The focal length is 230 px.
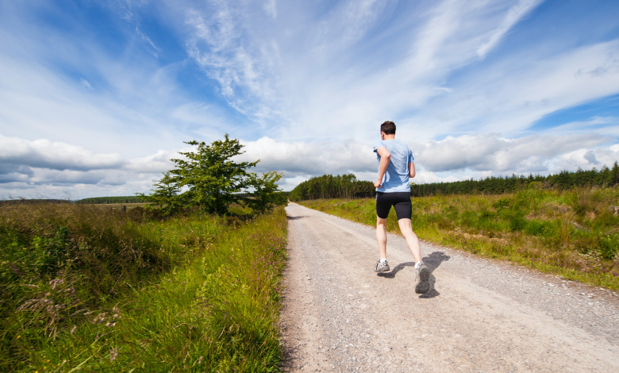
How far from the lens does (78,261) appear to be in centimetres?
388

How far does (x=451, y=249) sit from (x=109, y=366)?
6572mm

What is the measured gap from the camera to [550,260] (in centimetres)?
429

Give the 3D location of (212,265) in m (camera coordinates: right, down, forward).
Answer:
(-1.90, 1.54, 4.57)

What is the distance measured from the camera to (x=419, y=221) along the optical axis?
9219mm

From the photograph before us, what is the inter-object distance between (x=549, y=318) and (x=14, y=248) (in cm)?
721

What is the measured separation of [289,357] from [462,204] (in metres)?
10.0

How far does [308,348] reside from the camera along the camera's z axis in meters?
2.28

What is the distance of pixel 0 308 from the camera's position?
8.69ft

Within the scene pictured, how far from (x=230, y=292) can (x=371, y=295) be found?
1.93 m

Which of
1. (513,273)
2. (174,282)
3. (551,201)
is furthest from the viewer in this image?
(551,201)

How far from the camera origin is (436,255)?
211 inches

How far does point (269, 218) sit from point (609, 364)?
11.7 m

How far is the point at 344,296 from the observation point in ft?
11.1

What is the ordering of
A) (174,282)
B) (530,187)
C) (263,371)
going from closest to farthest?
(263,371), (174,282), (530,187)

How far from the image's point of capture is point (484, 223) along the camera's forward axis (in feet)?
23.4

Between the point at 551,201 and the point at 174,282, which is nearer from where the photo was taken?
the point at 174,282

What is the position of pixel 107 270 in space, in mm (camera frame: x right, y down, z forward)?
(-3245, 1345, 3766)

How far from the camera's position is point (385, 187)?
3816mm

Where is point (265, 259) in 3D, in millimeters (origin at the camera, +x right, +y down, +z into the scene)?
(-878, 1463, 4672)

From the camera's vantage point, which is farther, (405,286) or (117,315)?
(405,286)

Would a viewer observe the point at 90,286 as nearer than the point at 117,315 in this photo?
No

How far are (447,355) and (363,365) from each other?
74cm
